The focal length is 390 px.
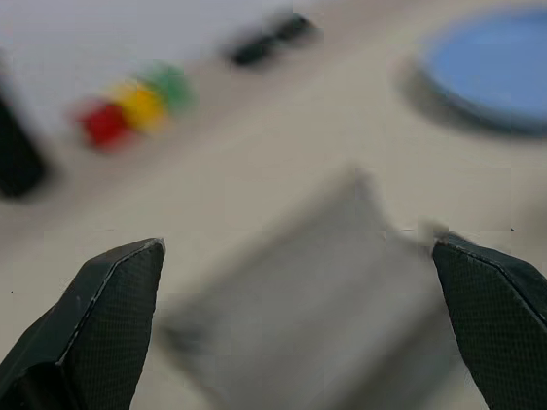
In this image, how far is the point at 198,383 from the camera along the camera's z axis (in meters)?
0.201

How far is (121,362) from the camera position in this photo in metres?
0.071

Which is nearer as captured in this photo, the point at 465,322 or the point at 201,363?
the point at 465,322

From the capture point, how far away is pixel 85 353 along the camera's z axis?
0.060m

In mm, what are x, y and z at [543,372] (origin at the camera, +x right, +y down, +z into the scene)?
(44, 27, 62)

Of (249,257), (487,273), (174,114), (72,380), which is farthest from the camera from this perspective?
(174,114)

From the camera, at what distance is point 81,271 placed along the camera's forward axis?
0.075 metres

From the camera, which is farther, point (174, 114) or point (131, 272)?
point (174, 114)

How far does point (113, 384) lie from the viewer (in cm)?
6.8

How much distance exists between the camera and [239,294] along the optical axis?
0.238m

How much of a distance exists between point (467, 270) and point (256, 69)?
46.5 centimetres

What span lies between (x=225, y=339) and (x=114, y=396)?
156 mm

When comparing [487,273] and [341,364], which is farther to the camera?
[341,364]

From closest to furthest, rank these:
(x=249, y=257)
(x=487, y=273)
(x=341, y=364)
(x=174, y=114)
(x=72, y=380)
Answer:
(x=72, y=380)
(x=487, y=273)
(x=341, y=364)
(x=249, y=257)
(x=174, y=114)

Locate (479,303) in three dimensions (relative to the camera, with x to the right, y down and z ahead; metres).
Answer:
(0.043, 0.021, 0.081)

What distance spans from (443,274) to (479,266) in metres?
0.018

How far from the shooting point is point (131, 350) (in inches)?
3.01

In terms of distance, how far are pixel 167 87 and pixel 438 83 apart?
29.1cm

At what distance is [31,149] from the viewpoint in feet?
1.217

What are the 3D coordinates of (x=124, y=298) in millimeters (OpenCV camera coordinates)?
(-30, 19, 74)

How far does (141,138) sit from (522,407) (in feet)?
1.430

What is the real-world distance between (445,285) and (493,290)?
2.2 centimetres

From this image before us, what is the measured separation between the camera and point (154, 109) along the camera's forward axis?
449 mm
